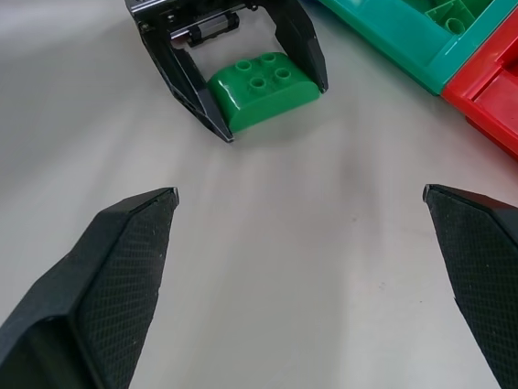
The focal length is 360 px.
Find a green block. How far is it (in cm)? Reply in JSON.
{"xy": [257, 89], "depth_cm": 19.4}
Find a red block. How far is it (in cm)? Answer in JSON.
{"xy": [517, 91], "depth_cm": 18.3}
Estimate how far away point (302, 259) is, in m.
0.17
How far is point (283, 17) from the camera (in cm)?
21.6
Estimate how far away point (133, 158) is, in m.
0.20
